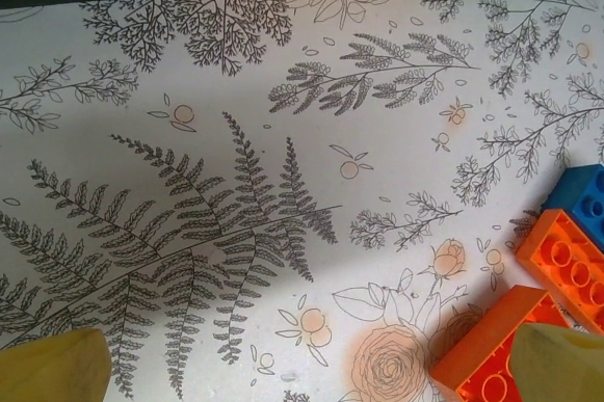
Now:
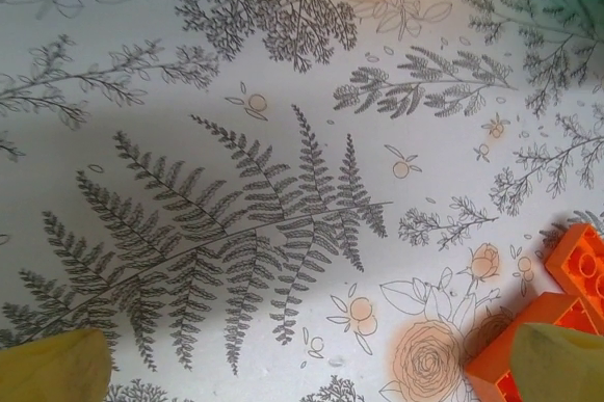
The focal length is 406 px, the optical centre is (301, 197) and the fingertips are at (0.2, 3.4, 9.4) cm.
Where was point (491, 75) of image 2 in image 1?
[448, 56]
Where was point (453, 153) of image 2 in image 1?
[408, 146]
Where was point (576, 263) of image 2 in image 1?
[548, 252]
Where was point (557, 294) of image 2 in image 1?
[528, 287]
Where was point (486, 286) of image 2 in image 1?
[451, 284]
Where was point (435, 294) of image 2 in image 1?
[394, 297]
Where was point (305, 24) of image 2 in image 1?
[231, 22]
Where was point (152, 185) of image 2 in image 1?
[75, 213]
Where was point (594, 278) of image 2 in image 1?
[568, 267]
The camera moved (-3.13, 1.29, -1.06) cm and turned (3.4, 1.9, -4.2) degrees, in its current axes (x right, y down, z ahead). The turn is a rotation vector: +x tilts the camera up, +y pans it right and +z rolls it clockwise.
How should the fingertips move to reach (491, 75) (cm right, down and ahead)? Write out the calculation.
In image 1: (448, 56)
Lens distortion: small
Without the rotation = (448, 56) rotated by (-3.4, -1.9, 4.2) degrees = (439, 94)
Disparity in x = 439 - 491 = -52 px
Pixels from centre = 439 - 301 = 138 px
Depth = (focal length * move right - pixels from centre * move ahead) / disparity = (406 * (-3.13) - 138 * (-1.06)) / (-52) = (-1270.78 - (-146.28)) / (-52) = -1124.5 / (-52) = 21.6 cm
Right of the camera = (x - centre x) * depth / focal length = (491 - 301) * 21.6 / 406 = 10.1 cm
Down from the camera = (y - centre y) * depth / focal length = (75 - 197) * 21.6 / 406 = -6.5 cm
From the fingertips = (right, down, depth) - fingertips = (10.1, -6.5, 21.6) - (0.2, 3.4, 9.4) = (9.9, -9.9, 12.2) cm
Between the fingers? no
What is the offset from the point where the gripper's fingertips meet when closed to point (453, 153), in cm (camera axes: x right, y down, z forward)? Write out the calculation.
In image 1: (408, 146)
Lens distortion: small
Without the rotation = (408, 146) rotated by (-3.4, -1.9, 4.2) degrees = (396, 178)
Disparity in x = 396 - 453 = -57 px
Pixels from centre = 396 - 301 = 95 px
Depth = (focal length * move right - pixels from centre * move ahead) / disparity = (406 * (-3.13) - 95 * (-1.06)) / (-57) = (-1270.78 - (-100.7)) / (-57) = -1170.08 / (-57) = 20.5 cm
Right of the camera = (x - centre x) * depth / focal length = (453 - 301) * 20.5 / 406 = 7.7 cm
Down from the camera = (y - centre y) * depth / focal length = (153 - 197) * 20.5 / 406 = -2.2 cm
From the fingertips = (right, down, depth) - fingertips = (7.7, -2.2, 20.5) - (0.2, 3.4, 9.4) = (7.5, -5.6, 11.1) cm
Between the fingers? no
